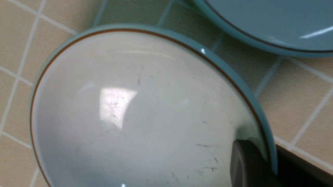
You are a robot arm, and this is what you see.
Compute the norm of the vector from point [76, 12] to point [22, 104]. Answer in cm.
My estimate is 8.0 cm.
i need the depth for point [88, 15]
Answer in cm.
Estimated at 15.5 cm.
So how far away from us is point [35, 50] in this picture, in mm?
Depth: 166 mm.
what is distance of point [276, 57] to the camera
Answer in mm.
It's about 145 mm away.
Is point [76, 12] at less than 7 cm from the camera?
no
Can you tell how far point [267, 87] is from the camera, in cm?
About 14.9 cm from the camera.
